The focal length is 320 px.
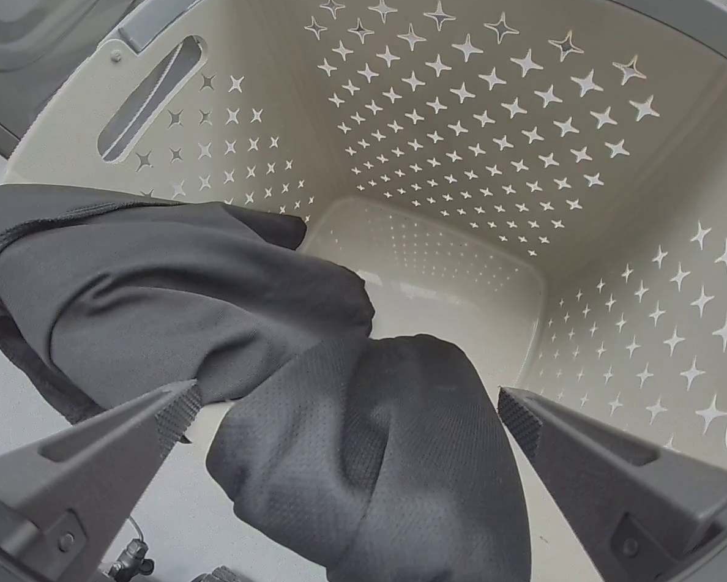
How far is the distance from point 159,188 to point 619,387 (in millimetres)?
361

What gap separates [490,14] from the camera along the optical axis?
5.51 inches

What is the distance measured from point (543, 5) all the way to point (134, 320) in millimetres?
254

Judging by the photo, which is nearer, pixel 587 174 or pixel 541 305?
pixel 587 174

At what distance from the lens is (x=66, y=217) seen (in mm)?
109

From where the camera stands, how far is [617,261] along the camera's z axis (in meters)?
0.229

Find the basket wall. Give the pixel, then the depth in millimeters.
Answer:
[487,81], 188 millimeters

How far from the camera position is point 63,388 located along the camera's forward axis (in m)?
0.129

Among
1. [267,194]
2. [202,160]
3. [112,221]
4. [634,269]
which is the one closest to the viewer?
[112,221]

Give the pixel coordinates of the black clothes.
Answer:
[328, 411]

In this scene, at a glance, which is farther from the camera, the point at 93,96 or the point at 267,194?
the point at 267,194

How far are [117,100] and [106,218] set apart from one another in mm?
94

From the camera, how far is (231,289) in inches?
6.39

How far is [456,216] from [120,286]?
364 millimetres

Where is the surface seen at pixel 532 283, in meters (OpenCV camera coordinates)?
(0.218, -0.004, 0.389)

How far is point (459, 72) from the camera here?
192 mm

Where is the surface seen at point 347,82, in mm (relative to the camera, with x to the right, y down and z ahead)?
(-12, -187, 248)

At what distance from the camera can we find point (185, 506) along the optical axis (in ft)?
1.292

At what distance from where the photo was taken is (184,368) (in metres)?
0.102
